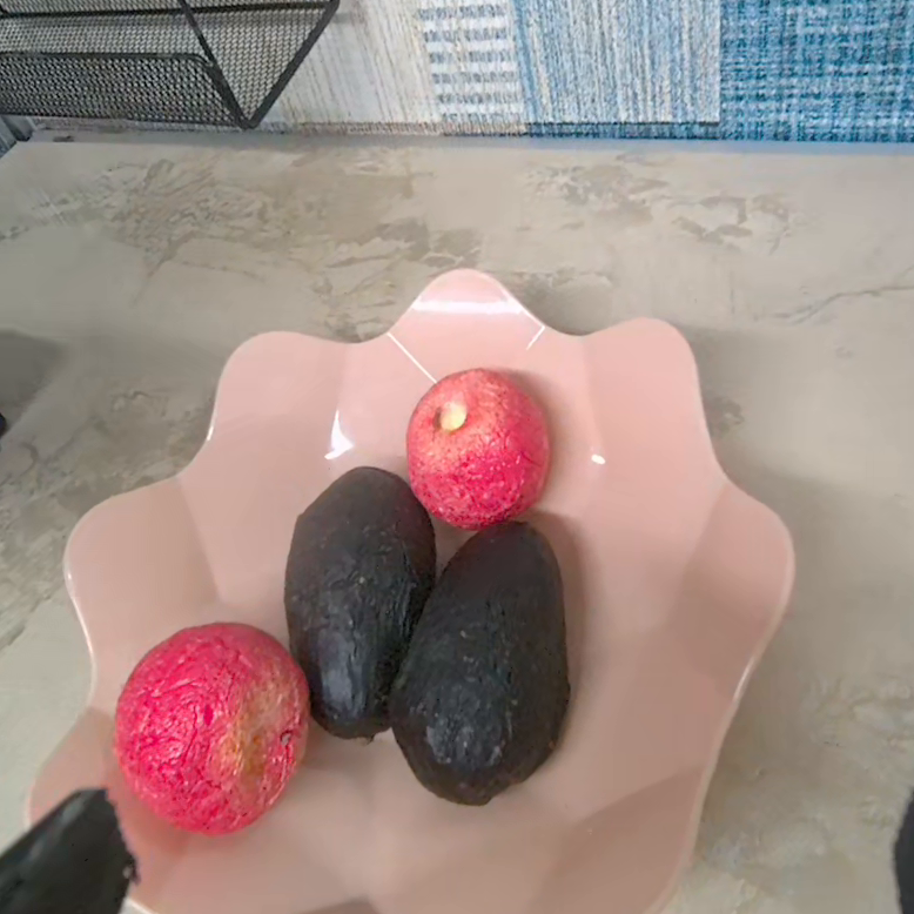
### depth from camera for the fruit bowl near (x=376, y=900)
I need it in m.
0.236 m.

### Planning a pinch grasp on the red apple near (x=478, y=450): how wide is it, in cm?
5.3 cm.

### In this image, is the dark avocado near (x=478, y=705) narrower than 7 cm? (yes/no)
Yes.

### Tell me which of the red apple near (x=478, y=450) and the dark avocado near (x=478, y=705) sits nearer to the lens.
The dark avocado.

